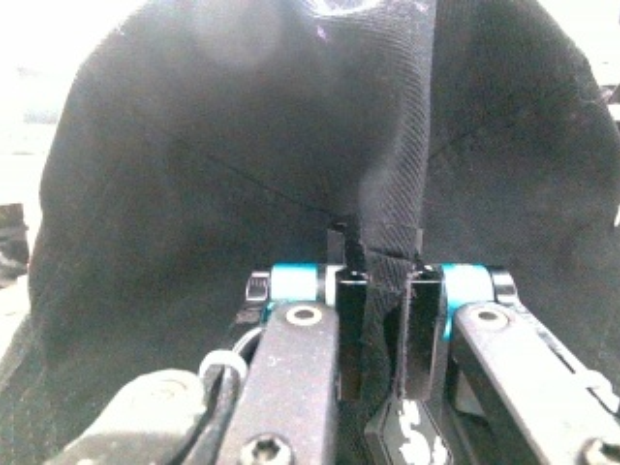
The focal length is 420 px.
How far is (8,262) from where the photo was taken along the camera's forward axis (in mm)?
2492

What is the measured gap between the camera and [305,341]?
70 millimetres

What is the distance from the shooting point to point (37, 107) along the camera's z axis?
279.5 centimetres

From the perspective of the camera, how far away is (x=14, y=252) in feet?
8.22

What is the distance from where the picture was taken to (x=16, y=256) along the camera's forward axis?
2515 mm

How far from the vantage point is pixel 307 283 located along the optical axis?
3.48 inches

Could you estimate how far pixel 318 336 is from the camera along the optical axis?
0.235 feet

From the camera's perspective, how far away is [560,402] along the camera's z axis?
0.05m
